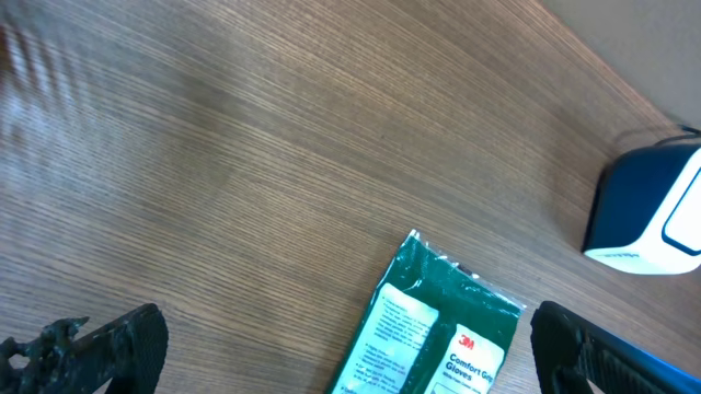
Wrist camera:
left or right to line up w/ the green package?
right
Say the depth of the green package.
27.5 cm
Vertical misalignment, gripper frame, to the green package: how much and which way?
14.4 cm down
